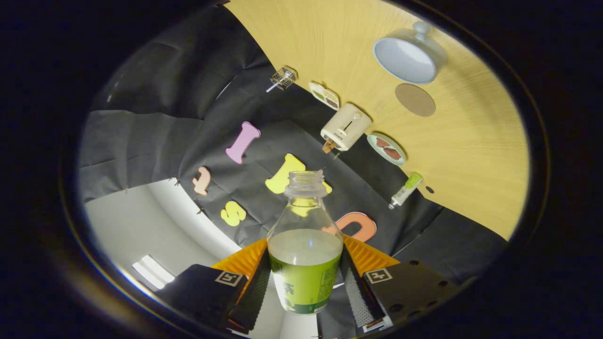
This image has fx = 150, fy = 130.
Q1. How big is the depth gap between the round brown coaster at x=415, y=99 and the bottle at x=305, y=245?
A: 767 mm
B: 166 mm
C: 357 mm
A1. B: 166 mm

Q2. How far is it from the round brown coaster at x=415, y=99 over to the bottle at x=305, y=245?
A: 415 mm
B: 840 mm
A2. A: 415 mm

Q3. Please compute the straight-line distance between the surface at x=243, y=120 and the small plate at x=386, y=149.
A: 222 mm
B: 871 mm
C: 440 mm
D: 112 mm
A3. B: 871 mm

